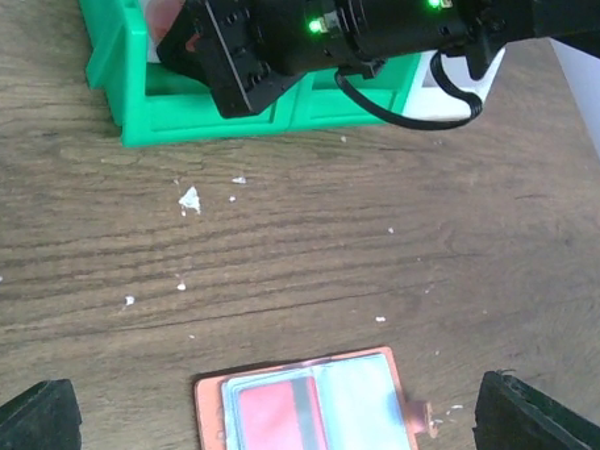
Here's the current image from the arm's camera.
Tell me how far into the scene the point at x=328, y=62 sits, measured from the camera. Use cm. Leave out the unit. 25.5
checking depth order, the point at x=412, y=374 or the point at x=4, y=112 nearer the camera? point at x=4, y=112
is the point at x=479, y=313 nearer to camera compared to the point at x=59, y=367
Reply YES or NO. NO.
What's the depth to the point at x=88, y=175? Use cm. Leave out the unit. 30.0
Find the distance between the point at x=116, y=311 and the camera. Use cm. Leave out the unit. 28.3
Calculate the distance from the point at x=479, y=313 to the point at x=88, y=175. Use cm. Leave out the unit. 34.3
